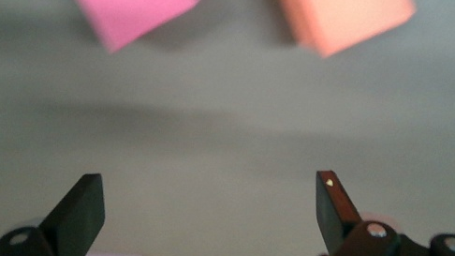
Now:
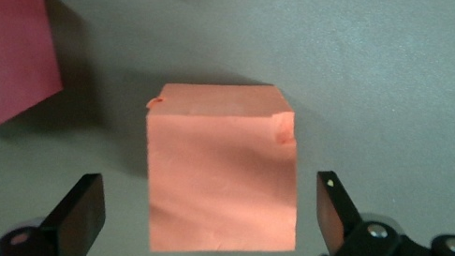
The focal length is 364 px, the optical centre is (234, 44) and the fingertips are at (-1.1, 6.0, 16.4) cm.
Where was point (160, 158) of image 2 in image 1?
out of view
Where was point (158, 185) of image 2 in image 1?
[319, 2]
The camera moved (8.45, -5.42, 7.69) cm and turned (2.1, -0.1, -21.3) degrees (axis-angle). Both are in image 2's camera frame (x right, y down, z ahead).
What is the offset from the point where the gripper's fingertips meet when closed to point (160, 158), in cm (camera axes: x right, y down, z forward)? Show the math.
Same point in image 1: out of view, so can't triangulate
Depth ≈ 14.9 cm
Right of the camera = (x - centre x) · depth / focal length = (160 - 234) · 14.9 / 364 = -3.0 cm
Down from the camera = (y - centre y) · depth / focal length = (158 - 44) · 14.9 / 364 = 4.7 cm
From the fingertips = (right, down, depth) - fingertips = (-3.0, 4.7, 14.9) - (-1.1, 6.0, 16.4) = (-1.9, -1.3, -1.5) cm
Would closing now pinch that exact spot? maybe
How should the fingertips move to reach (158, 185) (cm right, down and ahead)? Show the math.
Same point in image 1: (319, 2)
Lens distortion: small
With the camera's turn undone = (319, 2) rotated by (-2.1, 0.1, 21.3) degrees = (326, 49)
Parallax in x = 326 - 158 = 168 px
Pixels from centre = 326 - 234 = 92 px
Depth = (focal length · move right - pixels from centre · move ahead) / parallax = (364 · 8.45 - 92 · 7.69) / 168 = (3075.8 - 707.48) / 168 = 2368.32 / 168 = 14.1 cm
Right of the camera = (x - centre x) · depth / focal length = (158 - 234) · 14.1 / 364 = -2.9 cm
Down from the camera = (y - centre y) · depth / focal length = (185 - 44) · 14.1 / 364 = 5.5 cm
From the fingertips = (right, down, depth) - fingertips = (-2.9, 5.5, 14.1) - (-1.1, 6.0, 16.4) = (-1.8, -0.5, -2.3) cm
Would closing now pinch that exact spot? yes
